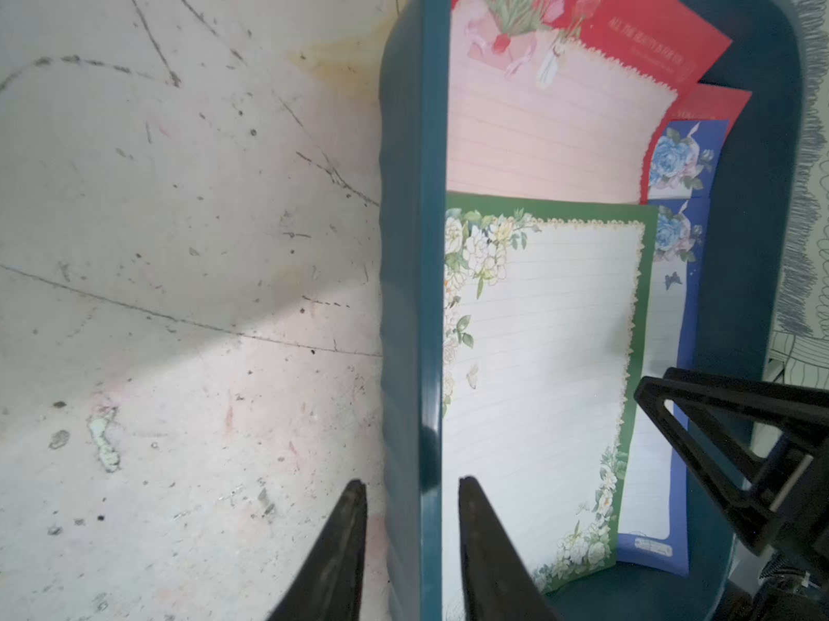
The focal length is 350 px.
0.08 m forward along the gripper axis — would that still leave it short of the stationery paper @ [546, 264]? Write 1 for yes and 0 for no. 1
With respect to the gripper, is the stationery paper @ [546, 264] located on the left or on the right? Right
